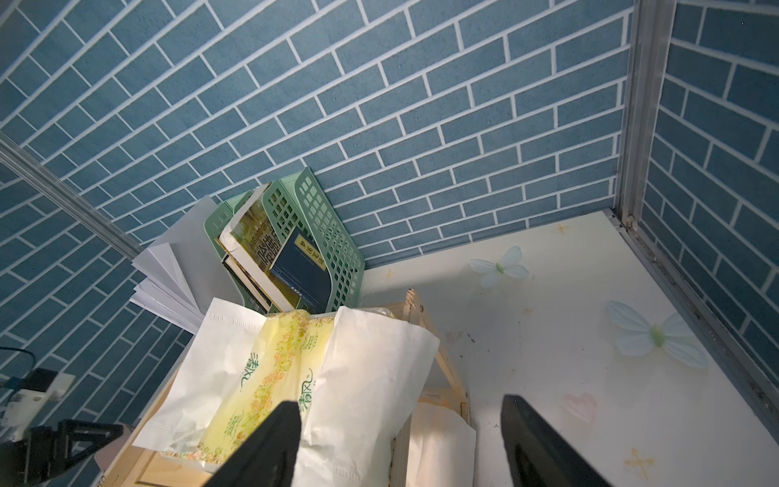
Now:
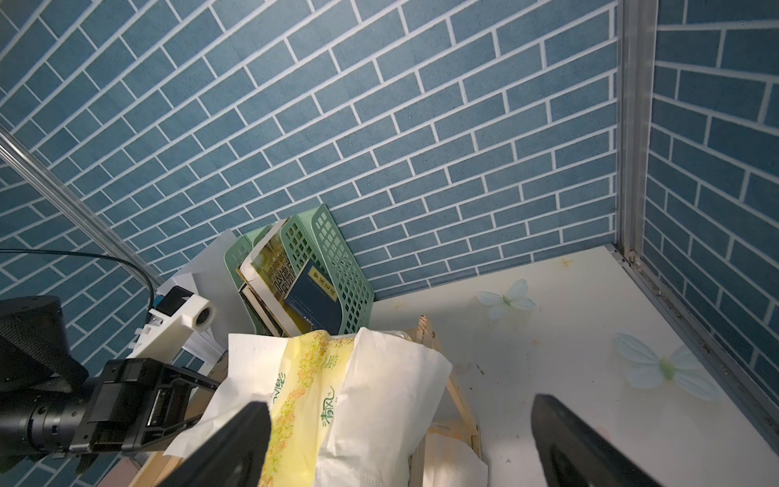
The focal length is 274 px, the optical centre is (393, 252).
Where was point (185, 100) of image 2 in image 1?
[141, 44]
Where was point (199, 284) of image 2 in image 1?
[178, 254]
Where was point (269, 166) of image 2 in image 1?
[245, 124]
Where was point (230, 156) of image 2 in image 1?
[201, 113]
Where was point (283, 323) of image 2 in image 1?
[270, 294]
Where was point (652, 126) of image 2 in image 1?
[666, 77]
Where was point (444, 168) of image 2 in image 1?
[437, 127]
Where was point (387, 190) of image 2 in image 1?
[376, 152]
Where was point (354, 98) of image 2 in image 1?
[336, 44]
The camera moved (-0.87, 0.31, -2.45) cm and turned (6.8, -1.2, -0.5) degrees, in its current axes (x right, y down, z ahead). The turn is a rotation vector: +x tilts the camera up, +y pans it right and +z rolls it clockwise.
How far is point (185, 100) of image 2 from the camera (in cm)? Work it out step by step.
In image 1: (141, 44)
Lens distortion: small, but non-square pixels can throw off triangulation
Estimated depth ≈ 52.3 cm
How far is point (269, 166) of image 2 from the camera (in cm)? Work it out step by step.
In image 1: (245, 124)
Lens distortion: small, but non-square pixels can throw off triangulation
Estimated depth ≈ 58.2 cm
